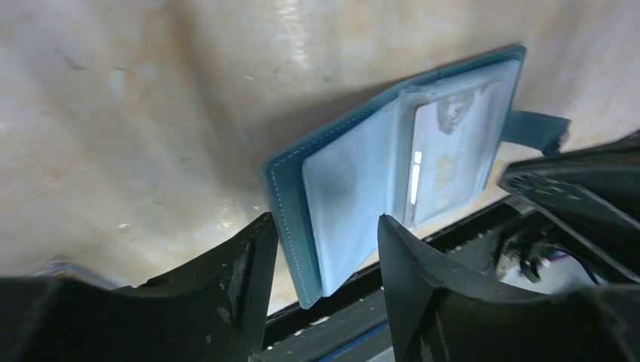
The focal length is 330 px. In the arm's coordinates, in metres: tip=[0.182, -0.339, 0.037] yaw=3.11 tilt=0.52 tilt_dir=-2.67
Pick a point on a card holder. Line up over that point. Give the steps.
Card holder: at (340, 176)
Going straight down, the gripper lands at: (325, 223)
Error right in the picture ~ 0.007 m
Error up in the picture ~ 0.023 m
Picture right, in the arm's axes = (cos(yaw), sin(yaw)) = (cos(3.11), sin(3.11)) = (-1.000, 0.032)
Picture up, in the arm's axes = (-sin(yaw), cos(yaw)) = (-0.032, -1.000)
Move = error right * picture right + error up * picture up = 0.007 * (-1.000, 0.032) + 0.023 * (-0.032, -1.000) = (-0.008, -0.023) m
New position = tip + move = (0.182, -0.339) + (-0.008, -0.023) = (0.174, -0.362) m
Length of the move = sqrt((-0.008)**2 + (-0.023)**2) = 0.024 m
Lined up already (within 0.02 m)? 0.024 >= 0.02, so no
